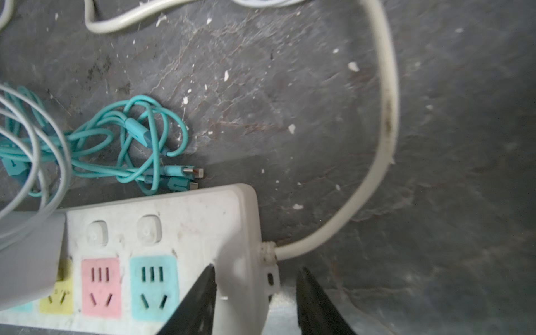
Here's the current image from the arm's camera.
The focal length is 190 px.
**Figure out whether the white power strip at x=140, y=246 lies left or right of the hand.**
Left

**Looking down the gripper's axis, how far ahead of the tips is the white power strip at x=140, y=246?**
About 0.020 m

